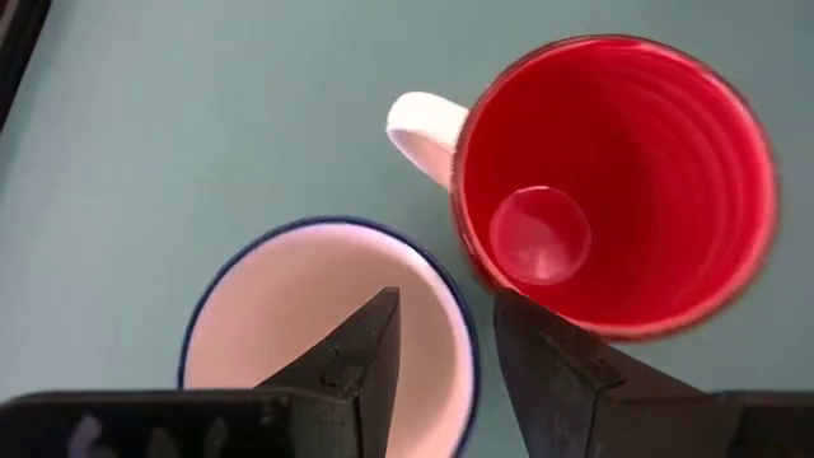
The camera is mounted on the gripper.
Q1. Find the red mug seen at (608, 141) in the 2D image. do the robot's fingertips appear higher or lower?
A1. Lower.

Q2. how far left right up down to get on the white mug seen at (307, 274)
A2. 40mm to the left and 3mm up.

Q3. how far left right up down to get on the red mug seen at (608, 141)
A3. 67mm to the right and 34mm up.

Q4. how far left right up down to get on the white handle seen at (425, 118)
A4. 5mm to the left and 44mm up.

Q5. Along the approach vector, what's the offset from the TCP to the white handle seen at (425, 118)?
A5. Around 52mm.

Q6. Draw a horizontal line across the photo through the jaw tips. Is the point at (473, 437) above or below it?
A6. Below.

